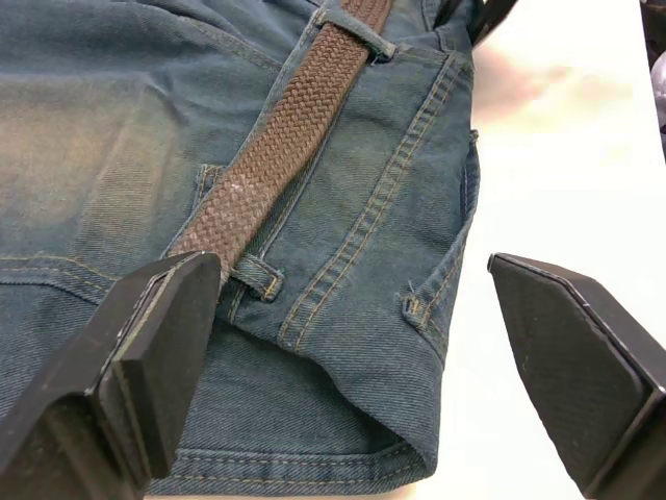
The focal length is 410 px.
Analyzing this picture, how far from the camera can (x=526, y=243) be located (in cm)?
21.9

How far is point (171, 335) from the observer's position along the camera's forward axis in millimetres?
68

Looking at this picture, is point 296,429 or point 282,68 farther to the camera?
point 282,68

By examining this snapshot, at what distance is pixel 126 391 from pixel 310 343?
0.314 ft

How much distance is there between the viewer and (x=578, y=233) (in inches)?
9.02

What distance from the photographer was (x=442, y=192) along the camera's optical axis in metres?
0.20

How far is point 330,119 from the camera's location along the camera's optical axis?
8.13 inches

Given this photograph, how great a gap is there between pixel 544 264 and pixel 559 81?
28.0 cm

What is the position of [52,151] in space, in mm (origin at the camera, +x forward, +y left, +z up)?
(196, 136, 47)

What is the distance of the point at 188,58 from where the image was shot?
22.2cm

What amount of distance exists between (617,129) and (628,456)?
0.953ft

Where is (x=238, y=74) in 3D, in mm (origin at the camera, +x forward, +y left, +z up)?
(222, 51, 95)

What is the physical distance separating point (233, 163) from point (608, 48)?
329 millimetres

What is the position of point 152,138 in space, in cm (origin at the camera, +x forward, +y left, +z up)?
(20.0, 8.9, 5.5)

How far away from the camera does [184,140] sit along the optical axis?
202 millimetres

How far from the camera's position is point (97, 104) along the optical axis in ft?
0.67

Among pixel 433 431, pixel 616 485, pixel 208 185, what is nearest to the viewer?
pixel 616 485

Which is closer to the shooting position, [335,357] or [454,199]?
[335,357]

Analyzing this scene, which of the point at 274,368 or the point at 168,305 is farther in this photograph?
the point at 274,368

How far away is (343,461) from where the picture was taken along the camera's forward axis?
14.8 cm

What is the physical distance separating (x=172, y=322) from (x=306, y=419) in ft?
0.33

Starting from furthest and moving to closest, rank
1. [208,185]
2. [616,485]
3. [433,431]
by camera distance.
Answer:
[208,185], [433,431], [616,485]

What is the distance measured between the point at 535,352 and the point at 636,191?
232 mm
